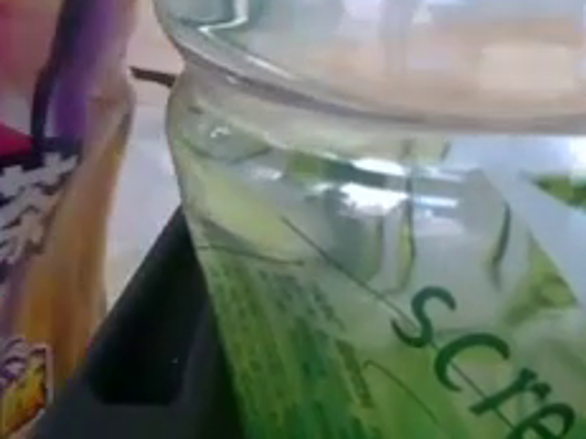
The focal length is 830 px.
Input: How far away does the point at x=6, y=353 sit from the point where this was shot?
Output: 148 millimetres.
Input: Tell me how far into the scene the point at x=29, y=125 sits, measured from the camera.
Output: 131 millimetres.
Input: Depth of the point at x=105, y=6 from the viewer?
Output: 137 millimetres.
Input: How far does the point at x=3, y=359 lie from the point of view of this shot?
Output: 148 millimetres.
Input: I need the actual distance from the point at x=105, y=6 to the point at x=6, y=353, not the on-screen one.
Output: 60 millimetres.
